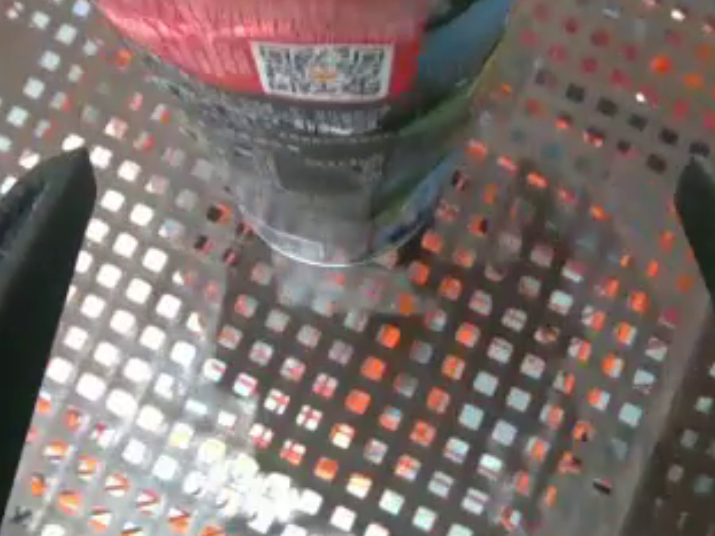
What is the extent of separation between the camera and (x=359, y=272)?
0.230 metres

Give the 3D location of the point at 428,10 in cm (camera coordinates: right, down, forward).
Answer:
(0.6, -2.3, 6.7)

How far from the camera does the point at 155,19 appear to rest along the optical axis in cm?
7.3

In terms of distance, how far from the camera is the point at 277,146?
10.2 cm

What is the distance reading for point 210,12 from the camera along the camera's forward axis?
0.219 feet

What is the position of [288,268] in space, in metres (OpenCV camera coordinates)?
(-0.021, 0.000, 0.231)

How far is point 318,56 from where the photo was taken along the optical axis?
7.3 cm

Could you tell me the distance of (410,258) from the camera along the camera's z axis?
0.232m

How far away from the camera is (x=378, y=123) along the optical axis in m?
0.093

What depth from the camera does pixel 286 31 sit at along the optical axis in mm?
68

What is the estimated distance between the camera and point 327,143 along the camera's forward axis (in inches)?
3.90
